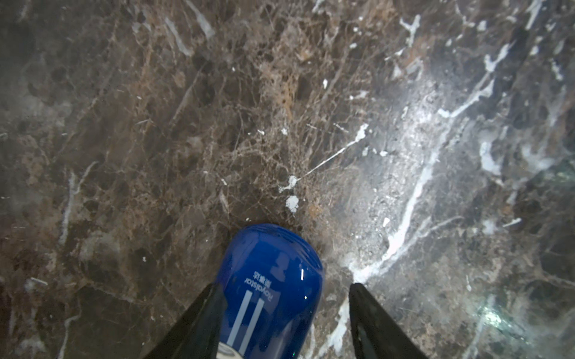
The spot at pixel (118, 65) and the shaver at pixel (268, 260) are 14 cm apart.
Seen from the camera, the shaver at pixel (268, 260) lies at a depth of 10 cm.
The spot at pixel (471, 249) and the marble table at pixel (155, 125) are 21 cm apart.
From the look of it, the marble table at pixel (155, 125) is 12 cm from the camera.
Looking through the camera, the spot at pixel (143, 128) is about 12 cm away.
The spot at pixel (118, 65) lies at roughly 12 cm from the camera.
The distance from the camera to the spot at pixel (424, 150) is 12 cm.
The spot at pixel (471, 249) is at a depth of 12 cm.
